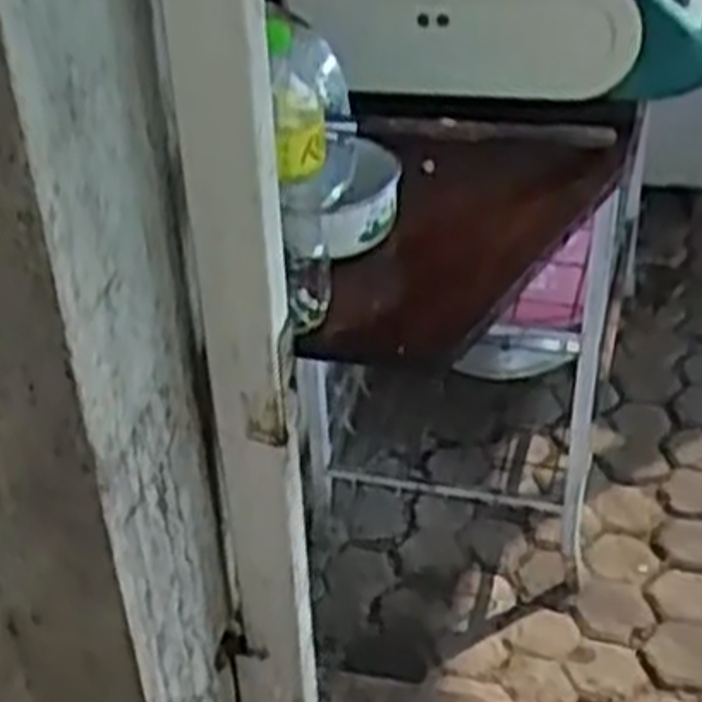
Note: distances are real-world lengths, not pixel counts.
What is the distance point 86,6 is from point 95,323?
0.632 ft

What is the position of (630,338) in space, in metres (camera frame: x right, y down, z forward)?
(0.469, -0.017, 2.166)

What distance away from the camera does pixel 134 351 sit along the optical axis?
0.882m

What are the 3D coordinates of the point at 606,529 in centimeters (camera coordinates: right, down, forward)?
(35.4, 24.9, 175.7)

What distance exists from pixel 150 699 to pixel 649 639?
0.842 m

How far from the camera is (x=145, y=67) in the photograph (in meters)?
0.835

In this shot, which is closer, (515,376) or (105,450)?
(105,450)

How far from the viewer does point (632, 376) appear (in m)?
2.236

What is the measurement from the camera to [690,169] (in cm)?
225.8

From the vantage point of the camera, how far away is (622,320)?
215.5 centimetres

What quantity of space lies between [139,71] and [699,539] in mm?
1217

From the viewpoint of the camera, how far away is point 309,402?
5.418 ft

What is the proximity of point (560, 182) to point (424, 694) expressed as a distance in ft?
2.161

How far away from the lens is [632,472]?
191.6 cm

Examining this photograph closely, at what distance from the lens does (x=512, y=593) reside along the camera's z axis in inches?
67.13

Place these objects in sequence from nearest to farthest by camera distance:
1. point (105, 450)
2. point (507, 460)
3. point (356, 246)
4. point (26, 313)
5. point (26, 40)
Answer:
1. point (26, 40)
2. point (26, 313)
3. point (105, 450)
4. point (356, 246)
5. point (507, 460)

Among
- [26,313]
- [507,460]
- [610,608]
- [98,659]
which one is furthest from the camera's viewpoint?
[507,460]

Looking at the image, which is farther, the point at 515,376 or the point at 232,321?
the point at 515,376

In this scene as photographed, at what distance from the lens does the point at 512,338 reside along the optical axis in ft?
4.964

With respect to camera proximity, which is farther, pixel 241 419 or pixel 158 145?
pixel 241 419

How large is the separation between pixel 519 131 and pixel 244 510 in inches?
16.75

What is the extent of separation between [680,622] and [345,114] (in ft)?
2.939

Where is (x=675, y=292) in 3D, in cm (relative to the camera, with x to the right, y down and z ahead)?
(53.1, -9.2, 212.9)
